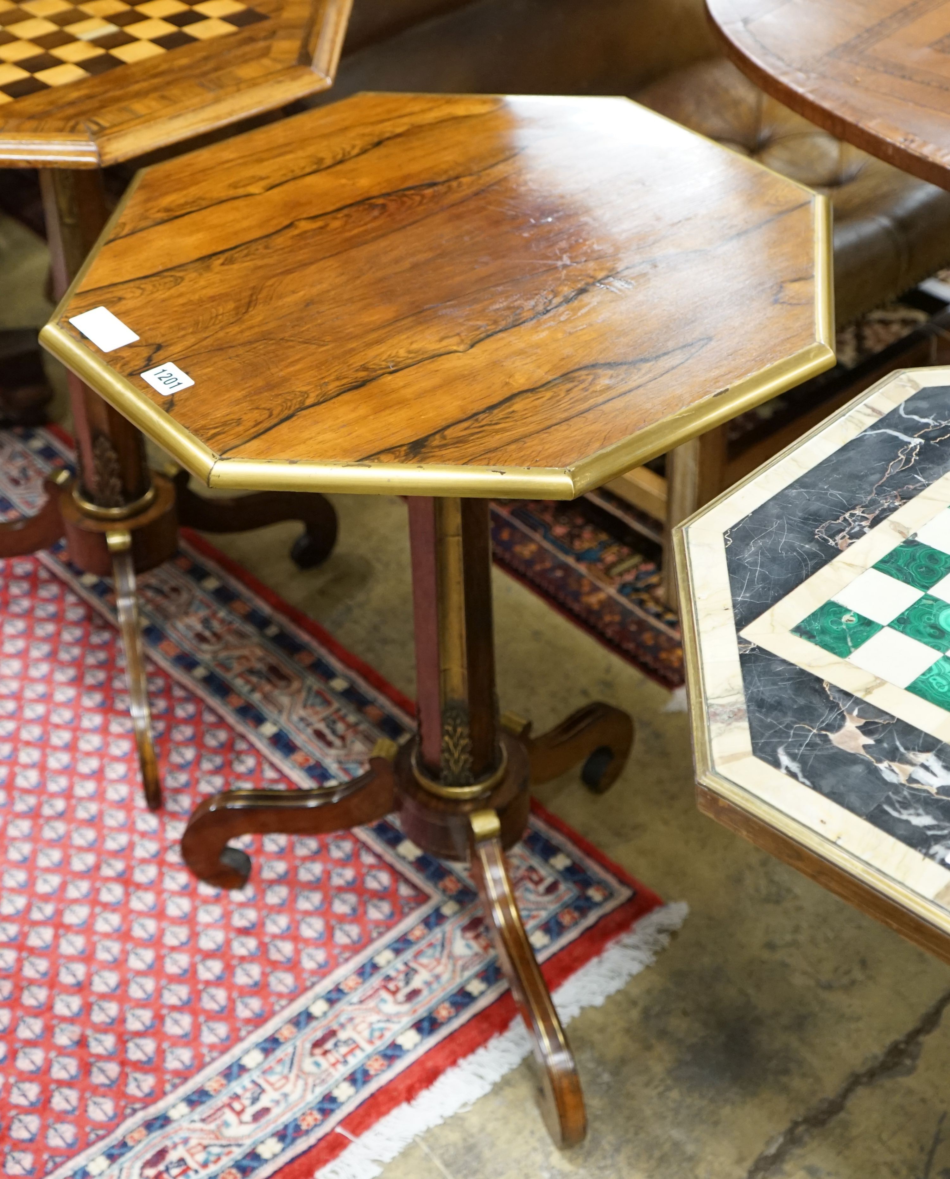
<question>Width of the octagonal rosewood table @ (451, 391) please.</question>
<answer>about 0.62 m</answer>
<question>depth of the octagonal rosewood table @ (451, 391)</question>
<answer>about 1.50 m</answer>
